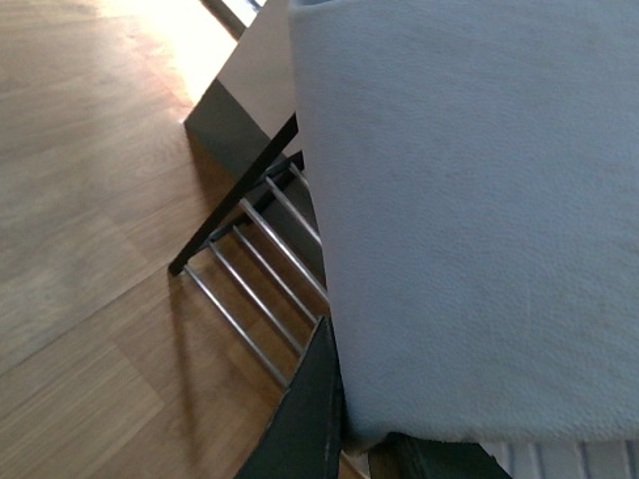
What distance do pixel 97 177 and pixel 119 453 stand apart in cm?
35.2

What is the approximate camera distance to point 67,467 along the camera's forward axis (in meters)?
0.479

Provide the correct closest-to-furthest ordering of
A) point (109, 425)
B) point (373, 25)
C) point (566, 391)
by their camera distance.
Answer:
point (566, 391) → point (373, 25) → point (109, 425)

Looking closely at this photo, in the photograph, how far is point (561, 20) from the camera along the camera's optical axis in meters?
0.078

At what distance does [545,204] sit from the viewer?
0.070m

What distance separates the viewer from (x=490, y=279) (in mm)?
70

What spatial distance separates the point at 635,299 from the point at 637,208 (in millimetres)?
12

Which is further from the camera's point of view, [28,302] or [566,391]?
[28,302]

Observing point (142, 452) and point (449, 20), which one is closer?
point (449, 20)

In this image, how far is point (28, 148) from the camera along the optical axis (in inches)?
25.44

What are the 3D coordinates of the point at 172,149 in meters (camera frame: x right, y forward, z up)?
(-0.226, 0.790, 0.138)

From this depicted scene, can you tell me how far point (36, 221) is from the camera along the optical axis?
595 mm

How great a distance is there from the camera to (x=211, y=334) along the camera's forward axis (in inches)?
25.31

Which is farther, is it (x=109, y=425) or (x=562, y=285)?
(x=109, y=425)

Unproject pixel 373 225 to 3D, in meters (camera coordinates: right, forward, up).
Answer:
(0.008, 0.078, 0.002)

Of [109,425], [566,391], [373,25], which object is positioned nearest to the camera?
[566,391]

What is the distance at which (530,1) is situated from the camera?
8.1 cm

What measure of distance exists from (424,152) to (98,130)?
0.747 m

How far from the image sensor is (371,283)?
3.02 inches

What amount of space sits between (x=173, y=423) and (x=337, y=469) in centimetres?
54.3

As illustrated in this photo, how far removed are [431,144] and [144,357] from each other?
561 millimetres

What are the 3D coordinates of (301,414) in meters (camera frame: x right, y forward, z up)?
(-0.002, 0.070, -0.023)

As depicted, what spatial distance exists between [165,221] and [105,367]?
0.221 m
